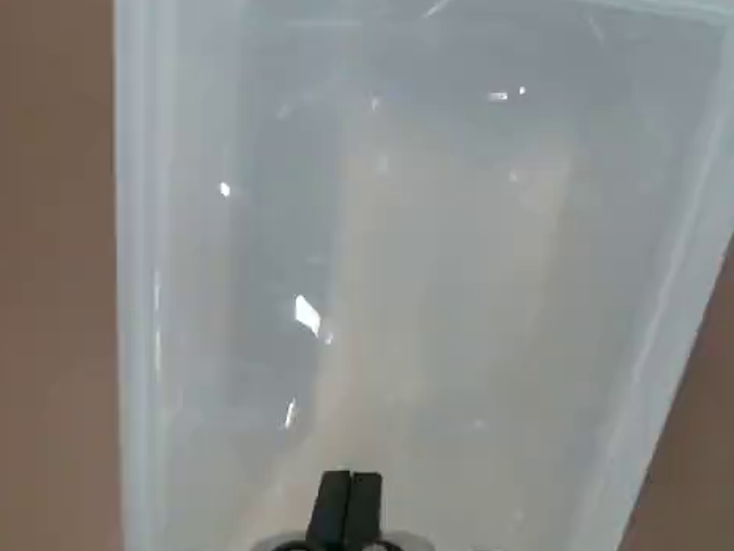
For the gripper to line up with the lid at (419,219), what vertical move in the gripper frame is needed?

Moving 7.0 cm up aligns it.

Looking at this frame, should the TCP go left to align with the lid?

No.

Robot, how far forward along the gripper's axis is the lid from your fingertips?

Roughly 11.1 cm ahead of the tips.

